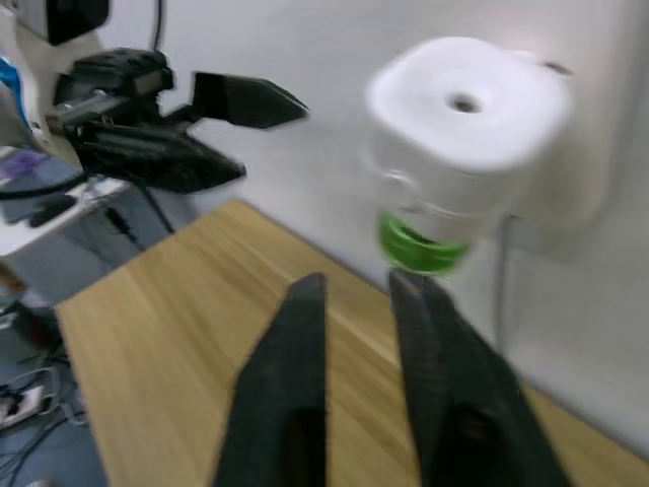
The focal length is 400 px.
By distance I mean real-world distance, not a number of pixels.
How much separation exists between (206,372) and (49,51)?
0.326m

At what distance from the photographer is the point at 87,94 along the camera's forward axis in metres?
0.209

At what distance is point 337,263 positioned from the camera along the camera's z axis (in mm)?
512

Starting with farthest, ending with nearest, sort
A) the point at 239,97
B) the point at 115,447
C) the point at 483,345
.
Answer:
the point at 115,447 → the point at 239,97 → the point at 483,345

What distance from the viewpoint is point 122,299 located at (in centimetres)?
56.2

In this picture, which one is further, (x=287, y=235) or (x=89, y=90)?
(x=287, y=235)

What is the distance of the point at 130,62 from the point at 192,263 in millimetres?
406

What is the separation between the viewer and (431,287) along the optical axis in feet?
0.279

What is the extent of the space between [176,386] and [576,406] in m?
0.377

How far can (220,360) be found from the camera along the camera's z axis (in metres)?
0.432

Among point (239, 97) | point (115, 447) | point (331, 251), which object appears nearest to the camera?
point (239, 97)

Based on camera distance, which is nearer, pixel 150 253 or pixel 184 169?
pixel 184 169

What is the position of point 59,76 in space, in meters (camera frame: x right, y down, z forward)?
(-0.144, -0.089, 0.211)

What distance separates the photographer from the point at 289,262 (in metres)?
0.530

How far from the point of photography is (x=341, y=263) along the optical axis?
0.518 m

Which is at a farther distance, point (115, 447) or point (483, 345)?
point (115, 447)

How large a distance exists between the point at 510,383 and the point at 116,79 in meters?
0.224

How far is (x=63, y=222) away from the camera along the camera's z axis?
95.5 centimetres

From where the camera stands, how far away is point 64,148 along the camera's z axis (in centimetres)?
20.5

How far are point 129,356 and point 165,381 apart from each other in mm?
76

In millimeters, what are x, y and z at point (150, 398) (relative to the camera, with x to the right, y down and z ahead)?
(-185, 167, 415)

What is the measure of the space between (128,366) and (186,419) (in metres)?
0.119

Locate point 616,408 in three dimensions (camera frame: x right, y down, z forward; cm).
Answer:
(22.4, 12.9, 30.1)
